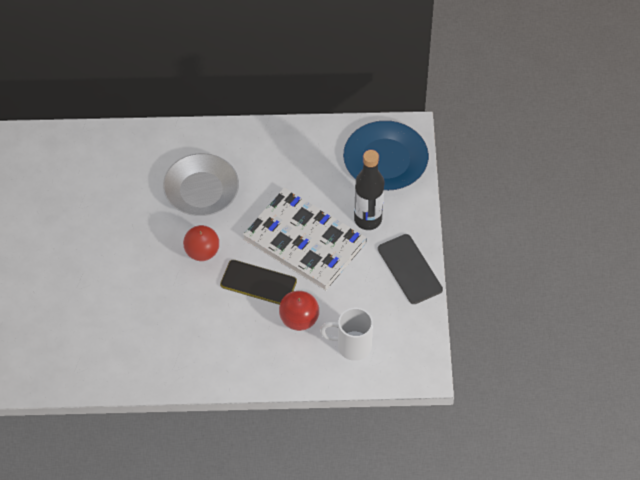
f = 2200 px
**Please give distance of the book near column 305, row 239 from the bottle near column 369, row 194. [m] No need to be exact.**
0.2 meters

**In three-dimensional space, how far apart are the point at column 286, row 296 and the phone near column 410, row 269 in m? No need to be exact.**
0.3 meters

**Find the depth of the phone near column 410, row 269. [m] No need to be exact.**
4.6 meters

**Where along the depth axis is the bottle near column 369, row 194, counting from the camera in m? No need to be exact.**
4.5 meters

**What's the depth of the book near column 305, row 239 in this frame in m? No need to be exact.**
4.6 meters

